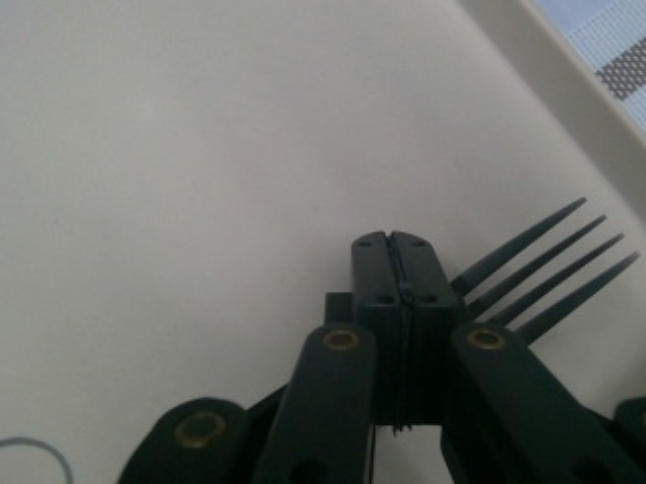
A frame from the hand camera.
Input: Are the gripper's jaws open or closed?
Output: The gripper's jaws look closed, with their tips pressed together.
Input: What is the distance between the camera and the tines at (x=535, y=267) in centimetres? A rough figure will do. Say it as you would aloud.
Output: eleven centimetres
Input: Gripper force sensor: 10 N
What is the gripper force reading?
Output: The gripper force sensor reads 10 N.
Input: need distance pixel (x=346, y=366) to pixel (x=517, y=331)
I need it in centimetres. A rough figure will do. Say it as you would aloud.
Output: seven centimetres
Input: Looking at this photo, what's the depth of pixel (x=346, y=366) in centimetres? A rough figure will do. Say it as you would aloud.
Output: six centimetres
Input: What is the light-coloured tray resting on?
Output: The tray appears to be on a blue, white and grey patterned cloth.
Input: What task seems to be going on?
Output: The robot seems to be picking up or placing a fork on a tray.
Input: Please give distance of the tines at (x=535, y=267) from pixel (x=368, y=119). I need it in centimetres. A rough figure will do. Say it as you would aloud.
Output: six centimetres
